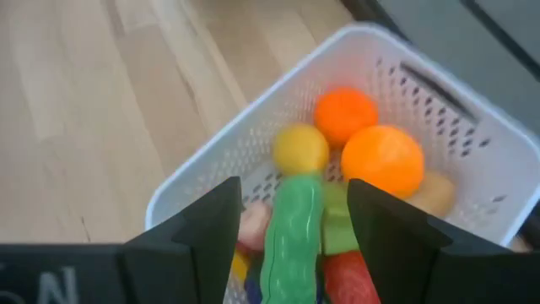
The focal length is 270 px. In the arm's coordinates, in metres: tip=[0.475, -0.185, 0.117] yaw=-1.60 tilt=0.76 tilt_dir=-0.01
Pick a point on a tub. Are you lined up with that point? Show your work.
Tub: at (439, 114)
Where the gripper would land, going straight down: (289, 215)
Error right in the image ≈ 0.111 m
Error up in the image ≈ 0.074 m
Image right, in the arm's axes = (cos(yaw), sin(yaw)) = (cos(-1.60), sin(-1.60)) = (-0.029, -1.000)
Image up, in the arm's axes = (-sin(yaw), cos(yaw)) = (1.000, -0.029)
Move = error right × image right + error up × image up = 0.111 × (-0.029, -1.000) + 0.074 × (1.000, -0.029) = (0.071, -0.113) m
Target = tip + move = (0.475, -0.185) + (0.071, -0.113) = (0.546, -0.298) m
Length of the move = √(0.071² + (-0.113)²) = 0.133 m
Lined up (within 0.02 m)? 0.133 ≥ 0.02, so no
